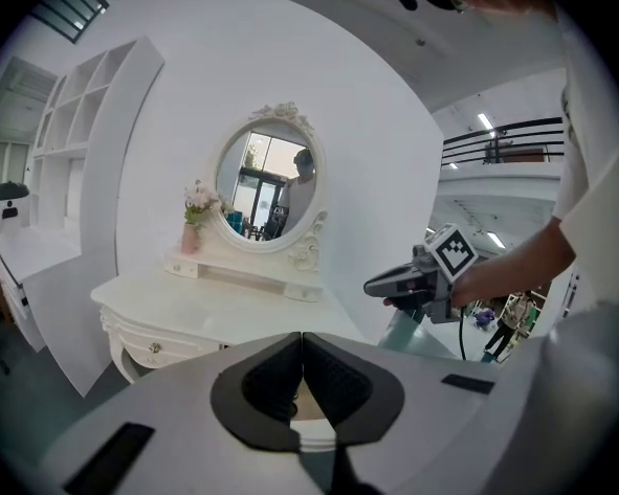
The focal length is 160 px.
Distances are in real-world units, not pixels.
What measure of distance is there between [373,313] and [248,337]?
2.878ft

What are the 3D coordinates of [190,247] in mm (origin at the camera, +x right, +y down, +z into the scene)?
(-514, -6, 584)

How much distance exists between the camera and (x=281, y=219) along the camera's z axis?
747mm

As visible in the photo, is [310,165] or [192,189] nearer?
[192,189]

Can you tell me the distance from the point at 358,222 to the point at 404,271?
58.4cm

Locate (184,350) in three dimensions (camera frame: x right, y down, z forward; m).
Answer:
(-0.370, 0.301, 0.338)

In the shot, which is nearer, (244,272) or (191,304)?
(191,304)

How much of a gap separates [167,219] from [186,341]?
1.990 feet

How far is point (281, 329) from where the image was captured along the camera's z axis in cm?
47.2

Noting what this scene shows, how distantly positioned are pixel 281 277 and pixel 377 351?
616 mm

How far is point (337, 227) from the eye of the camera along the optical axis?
798mm

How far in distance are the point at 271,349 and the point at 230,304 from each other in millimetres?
532

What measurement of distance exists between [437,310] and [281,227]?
67.5 centimetres

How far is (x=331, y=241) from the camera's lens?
0.81m

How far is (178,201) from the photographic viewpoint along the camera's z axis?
1.994ft

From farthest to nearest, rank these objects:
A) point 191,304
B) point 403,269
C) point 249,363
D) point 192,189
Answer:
1. point 192,189
2. point 191,304
3. point 403,269
4. point 249,363

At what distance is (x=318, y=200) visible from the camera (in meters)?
0.72

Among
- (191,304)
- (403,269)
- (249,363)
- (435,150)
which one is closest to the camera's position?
(249,363)

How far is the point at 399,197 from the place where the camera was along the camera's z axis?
0.85 metres

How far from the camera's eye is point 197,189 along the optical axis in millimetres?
501

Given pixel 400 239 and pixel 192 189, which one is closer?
pixel 192 189

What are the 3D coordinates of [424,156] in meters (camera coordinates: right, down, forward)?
(0.752, -0.605, 0.836)

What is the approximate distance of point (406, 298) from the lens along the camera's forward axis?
0.26 m
